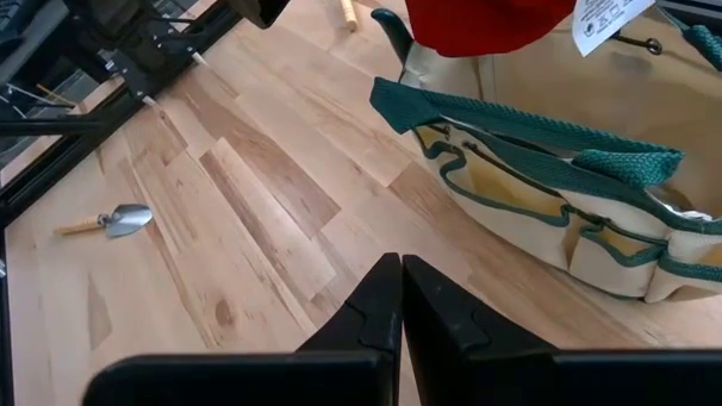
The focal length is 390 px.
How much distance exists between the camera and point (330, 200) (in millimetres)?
393

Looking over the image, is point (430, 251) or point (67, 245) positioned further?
point (67, 245)

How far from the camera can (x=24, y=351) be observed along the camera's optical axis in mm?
462

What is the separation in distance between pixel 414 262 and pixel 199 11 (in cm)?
77.0

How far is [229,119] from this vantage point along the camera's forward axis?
0.53m

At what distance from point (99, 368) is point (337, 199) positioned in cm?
30.4

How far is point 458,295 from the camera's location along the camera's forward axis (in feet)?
0.25

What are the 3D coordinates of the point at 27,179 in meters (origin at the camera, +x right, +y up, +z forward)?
(-0.547, 0.039, 0.643)

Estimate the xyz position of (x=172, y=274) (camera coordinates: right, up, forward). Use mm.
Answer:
(-208, -79, 430)

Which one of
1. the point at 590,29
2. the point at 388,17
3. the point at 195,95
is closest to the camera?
the point at 590,29

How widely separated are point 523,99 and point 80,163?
67.3cm

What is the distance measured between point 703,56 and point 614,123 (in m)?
0.07

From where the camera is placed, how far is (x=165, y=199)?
50.0 centimetres

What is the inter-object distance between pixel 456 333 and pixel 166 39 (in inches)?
28.87

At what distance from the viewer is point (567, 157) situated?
18.4 centimetres

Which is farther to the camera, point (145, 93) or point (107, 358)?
point (145, 93)

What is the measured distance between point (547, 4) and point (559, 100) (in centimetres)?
11.1

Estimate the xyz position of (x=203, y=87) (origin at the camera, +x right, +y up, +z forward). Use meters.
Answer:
(-0.243, 0.178, 0.599)

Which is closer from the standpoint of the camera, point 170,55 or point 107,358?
point 107,358

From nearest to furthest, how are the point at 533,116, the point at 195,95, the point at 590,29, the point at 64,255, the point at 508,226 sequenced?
1. the point at 590,29
2. the point at 533,116
3. the point at 508,226
4. the point at 64,255
5. the point at 195,95

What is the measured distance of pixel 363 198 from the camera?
379 mm

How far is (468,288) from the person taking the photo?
297 mm

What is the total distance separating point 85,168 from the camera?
62.2cm
